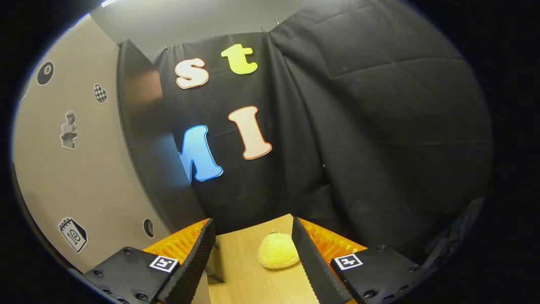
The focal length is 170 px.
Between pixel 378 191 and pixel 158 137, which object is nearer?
pixel 158 137

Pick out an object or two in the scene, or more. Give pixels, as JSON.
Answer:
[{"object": "wooden table", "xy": [251, 292]}]

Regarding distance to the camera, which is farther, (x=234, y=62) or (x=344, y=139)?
(x=234, y=62)

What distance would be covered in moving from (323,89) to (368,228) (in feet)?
2.58

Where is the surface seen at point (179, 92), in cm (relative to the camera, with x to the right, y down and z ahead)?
(-46.0, -35.6, 68.8)

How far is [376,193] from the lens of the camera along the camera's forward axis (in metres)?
0.57

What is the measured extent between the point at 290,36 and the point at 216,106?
0.65 m

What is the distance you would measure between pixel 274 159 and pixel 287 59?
2.227 feet

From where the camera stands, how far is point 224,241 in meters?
0.65

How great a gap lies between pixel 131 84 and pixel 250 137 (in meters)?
0.63

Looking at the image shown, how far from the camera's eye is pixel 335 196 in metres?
0.76

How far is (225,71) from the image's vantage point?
78.9cm

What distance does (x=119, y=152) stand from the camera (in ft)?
0.66

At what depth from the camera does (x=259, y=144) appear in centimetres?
84.5

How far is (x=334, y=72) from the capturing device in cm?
60.4

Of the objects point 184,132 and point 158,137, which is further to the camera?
point 184,132

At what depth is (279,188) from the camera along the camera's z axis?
0.89m

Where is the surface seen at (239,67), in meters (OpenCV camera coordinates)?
(-0.163, -0.560, 0.814)
